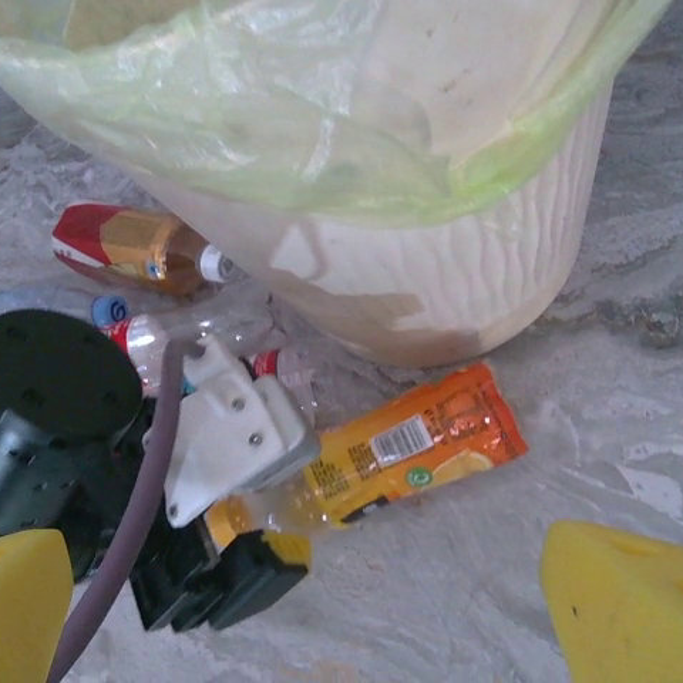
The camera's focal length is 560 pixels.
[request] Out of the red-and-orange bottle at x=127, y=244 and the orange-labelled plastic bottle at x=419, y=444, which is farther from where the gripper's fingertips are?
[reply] the red-and-orange bottle
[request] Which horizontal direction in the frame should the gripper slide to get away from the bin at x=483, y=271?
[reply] left
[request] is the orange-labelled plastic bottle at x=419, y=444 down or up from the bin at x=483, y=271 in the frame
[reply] down
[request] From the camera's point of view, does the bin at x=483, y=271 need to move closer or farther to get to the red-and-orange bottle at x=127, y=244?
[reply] farther
